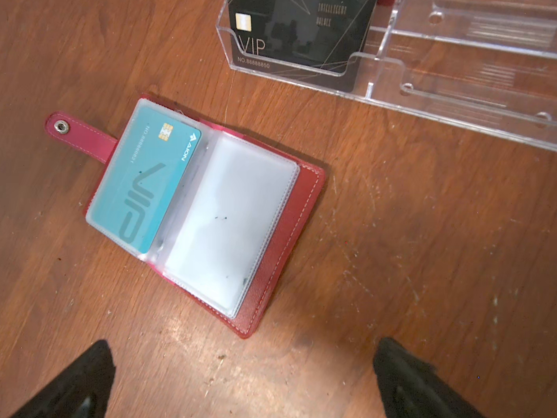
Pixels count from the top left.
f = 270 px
Cutting a strip off one side of this photo to lose the black VIP card seen at column 299, row 14 but keep the teal VIP card seen at column 152, row 157, which side should I cut, right or left?
right
Compared with the spot now at the image centre, does the teal VIP card seen at column 152, row 157 slip out of the picture later or earlier when the camera turns right?
earlier
